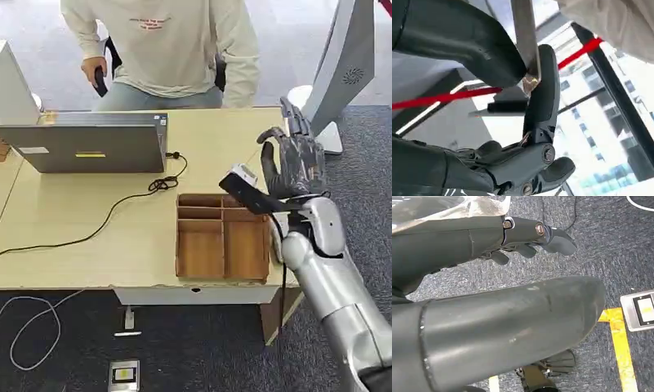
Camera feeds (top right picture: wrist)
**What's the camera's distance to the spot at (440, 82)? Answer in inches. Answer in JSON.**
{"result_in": 119.9}

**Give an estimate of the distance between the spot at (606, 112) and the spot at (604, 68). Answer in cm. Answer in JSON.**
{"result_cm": 61.7}

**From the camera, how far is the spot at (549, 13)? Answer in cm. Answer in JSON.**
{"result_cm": 296.9}

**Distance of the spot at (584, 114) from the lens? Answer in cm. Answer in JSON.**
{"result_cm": 364.1}

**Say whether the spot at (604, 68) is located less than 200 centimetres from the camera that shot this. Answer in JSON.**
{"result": false}

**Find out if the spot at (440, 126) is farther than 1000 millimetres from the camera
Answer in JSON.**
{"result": true}

